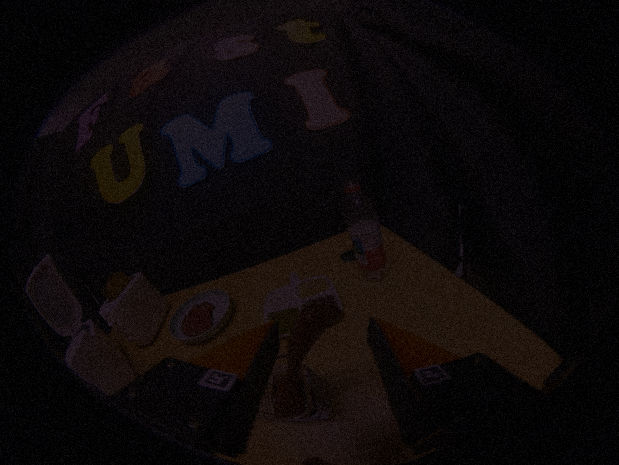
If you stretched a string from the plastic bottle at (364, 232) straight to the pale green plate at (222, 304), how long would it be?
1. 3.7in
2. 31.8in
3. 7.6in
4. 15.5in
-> 4
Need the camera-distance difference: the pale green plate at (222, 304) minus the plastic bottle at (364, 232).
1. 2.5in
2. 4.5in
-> 2
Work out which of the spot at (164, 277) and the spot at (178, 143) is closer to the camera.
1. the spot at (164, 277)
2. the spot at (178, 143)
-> 2
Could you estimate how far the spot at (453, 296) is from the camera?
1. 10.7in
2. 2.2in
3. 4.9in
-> 1
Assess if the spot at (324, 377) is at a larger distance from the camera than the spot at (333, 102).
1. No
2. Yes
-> 1
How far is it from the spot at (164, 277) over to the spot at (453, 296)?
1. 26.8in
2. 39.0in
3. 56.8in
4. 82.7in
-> 2
